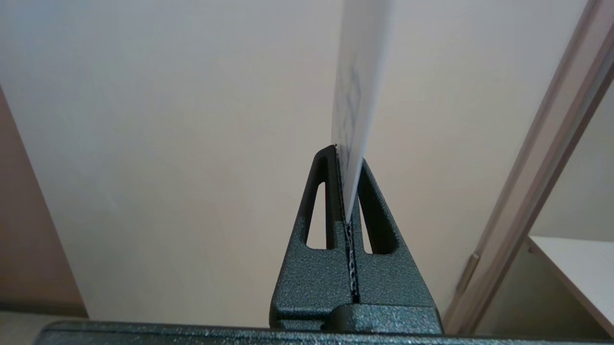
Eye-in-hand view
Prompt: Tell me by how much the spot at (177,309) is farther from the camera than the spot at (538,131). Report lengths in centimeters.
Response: 23.8 centimetres

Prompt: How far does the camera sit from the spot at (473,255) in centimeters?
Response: 64.9 centimetres

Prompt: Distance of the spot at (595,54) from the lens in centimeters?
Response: 45.0 centimetres

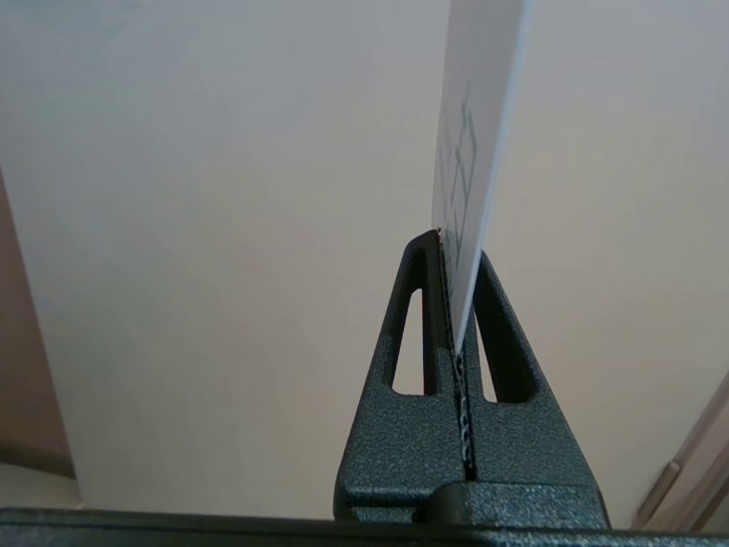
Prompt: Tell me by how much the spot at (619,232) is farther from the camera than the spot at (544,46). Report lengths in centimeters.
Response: 6.7 centimetres

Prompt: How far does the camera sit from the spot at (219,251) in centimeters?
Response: 59.4 centimetres

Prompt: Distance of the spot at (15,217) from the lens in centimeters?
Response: 62.2 centimetres

